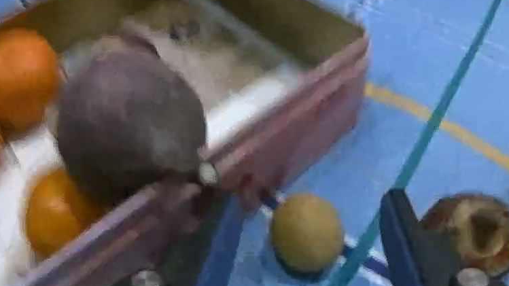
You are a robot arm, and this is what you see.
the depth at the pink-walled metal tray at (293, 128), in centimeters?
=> approximately 14.6 centimeters
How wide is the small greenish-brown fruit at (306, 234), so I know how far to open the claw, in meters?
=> approximately 0.025 meters
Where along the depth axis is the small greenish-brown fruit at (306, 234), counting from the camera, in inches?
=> approximately 5.1 inches
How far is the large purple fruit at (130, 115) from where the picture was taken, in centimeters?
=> approximately 10.4 centimeters
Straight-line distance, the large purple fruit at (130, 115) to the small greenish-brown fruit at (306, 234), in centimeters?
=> approximately 6.6 centimeters
